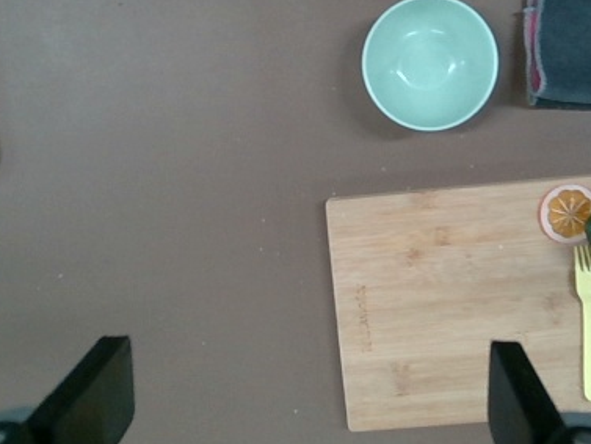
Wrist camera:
Going 20 cm along the direction the fingers point: short of the tan board located at x=441, y=272 still? Write 1 for yes and 0 for no.
Answer: 1
What's the horizontal offset of the tan board located at x=441, y=272 from the tool tip in this view?
Answer: Laterally, the tan board located at x=441, y=272 lies away from the gripper tips by 9.7 cm to the right.
